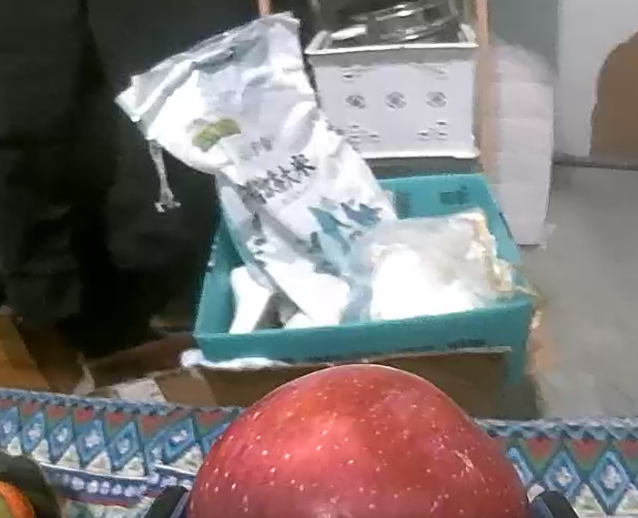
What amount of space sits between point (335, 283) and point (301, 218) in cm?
8.1

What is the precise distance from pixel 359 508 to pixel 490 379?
21.51 inches

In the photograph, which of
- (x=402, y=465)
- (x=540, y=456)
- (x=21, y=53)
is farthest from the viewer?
(x=21, y=53)

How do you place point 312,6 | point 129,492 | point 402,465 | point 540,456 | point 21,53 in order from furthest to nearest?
point 312,6 → point 21,53 → point 129,492 → point 540,456 → point 402,465

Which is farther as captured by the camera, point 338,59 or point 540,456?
point 338,59

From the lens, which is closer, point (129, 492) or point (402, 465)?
point (402, 465)

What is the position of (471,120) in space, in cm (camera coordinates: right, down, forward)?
(20.3, -19.4, 73.4)

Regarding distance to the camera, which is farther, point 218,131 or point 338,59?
point 338,59

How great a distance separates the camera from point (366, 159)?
78.8cm

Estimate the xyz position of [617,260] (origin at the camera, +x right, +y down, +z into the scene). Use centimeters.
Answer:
(67.4, -1.6, 115.3)

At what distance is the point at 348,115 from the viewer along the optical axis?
75.9 centimetres

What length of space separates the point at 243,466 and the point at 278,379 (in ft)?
1.66

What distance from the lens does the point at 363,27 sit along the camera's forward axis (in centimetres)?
80.0

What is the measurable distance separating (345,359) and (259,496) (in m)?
0.49

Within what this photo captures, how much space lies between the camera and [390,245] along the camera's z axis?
0.59 m

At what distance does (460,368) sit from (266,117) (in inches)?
14.04

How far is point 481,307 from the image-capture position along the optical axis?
542mm

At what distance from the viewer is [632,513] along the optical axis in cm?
31.3

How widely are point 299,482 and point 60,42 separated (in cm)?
64.1

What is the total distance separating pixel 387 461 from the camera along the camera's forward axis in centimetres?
8.2

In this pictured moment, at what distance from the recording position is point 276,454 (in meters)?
0.09

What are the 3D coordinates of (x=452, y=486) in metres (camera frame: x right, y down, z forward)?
(0.021, 0.035, 0.080)

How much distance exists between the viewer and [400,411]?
0.09 m
